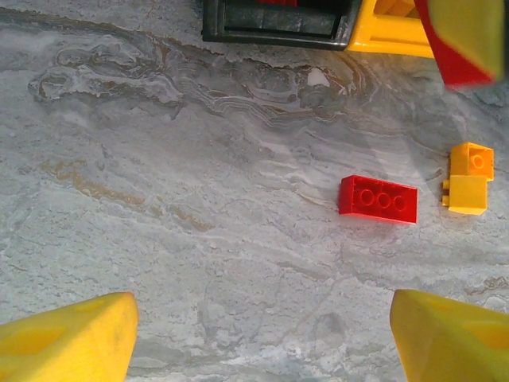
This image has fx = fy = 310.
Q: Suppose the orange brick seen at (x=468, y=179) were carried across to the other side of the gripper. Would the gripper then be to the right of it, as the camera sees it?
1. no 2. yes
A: 2. yes
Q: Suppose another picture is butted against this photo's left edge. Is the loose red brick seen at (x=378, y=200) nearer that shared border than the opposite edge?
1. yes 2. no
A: 2. no
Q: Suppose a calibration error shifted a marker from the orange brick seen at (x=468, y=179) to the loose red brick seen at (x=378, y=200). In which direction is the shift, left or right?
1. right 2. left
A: 2. left
